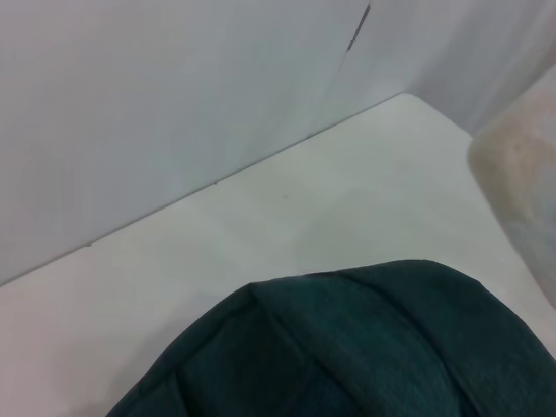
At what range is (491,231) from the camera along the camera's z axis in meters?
0.647

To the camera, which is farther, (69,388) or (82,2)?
(69,388)

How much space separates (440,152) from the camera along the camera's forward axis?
0.729m

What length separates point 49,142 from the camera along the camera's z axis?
0.340 metres

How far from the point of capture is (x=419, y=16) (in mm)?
656

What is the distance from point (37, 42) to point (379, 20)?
14.45 inches

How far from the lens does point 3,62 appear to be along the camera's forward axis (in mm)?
281

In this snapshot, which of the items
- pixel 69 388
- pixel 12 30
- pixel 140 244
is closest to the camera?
pixel 12 30

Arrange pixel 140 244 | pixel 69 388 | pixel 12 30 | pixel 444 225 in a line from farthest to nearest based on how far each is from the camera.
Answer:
pixel 444 225
pixel 140 244
pixel 69 388
pixel 12 30

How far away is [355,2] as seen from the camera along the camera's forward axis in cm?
51.3

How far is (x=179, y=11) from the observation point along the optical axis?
350mm

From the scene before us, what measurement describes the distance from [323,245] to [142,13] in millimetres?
272

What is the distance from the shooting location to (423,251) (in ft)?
1.909

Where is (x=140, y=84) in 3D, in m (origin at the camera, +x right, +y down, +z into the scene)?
(-0.081, -0.073, 0.367)

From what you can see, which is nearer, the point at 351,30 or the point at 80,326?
the point at 80,326

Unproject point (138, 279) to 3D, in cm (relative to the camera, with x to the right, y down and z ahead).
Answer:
(-10.0, 5.1, 44.1)

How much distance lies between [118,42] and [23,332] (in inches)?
7.33

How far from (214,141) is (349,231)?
0.158 m

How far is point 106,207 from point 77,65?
13.7 centimetres

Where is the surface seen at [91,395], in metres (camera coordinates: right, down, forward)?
(-0.110, 0.111, 0.367)

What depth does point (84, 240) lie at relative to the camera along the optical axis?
44.0 centimetres

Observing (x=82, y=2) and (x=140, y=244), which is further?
(x=140, y=244)

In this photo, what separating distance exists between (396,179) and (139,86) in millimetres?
357
